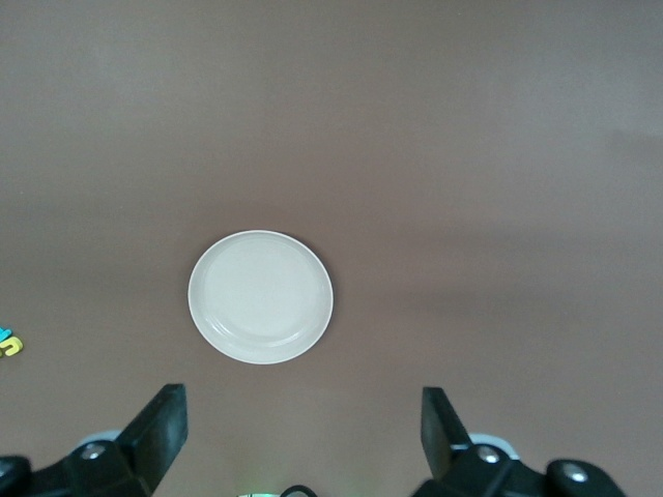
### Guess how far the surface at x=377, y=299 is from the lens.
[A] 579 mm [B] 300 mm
A

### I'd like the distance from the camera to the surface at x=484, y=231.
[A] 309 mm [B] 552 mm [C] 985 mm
B

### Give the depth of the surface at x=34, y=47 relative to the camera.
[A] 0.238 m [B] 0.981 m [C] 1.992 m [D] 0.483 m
D

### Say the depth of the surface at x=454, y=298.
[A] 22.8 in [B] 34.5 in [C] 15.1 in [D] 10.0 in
A

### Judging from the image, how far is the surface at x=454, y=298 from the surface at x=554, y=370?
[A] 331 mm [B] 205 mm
B

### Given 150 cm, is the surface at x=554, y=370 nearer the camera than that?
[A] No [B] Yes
B

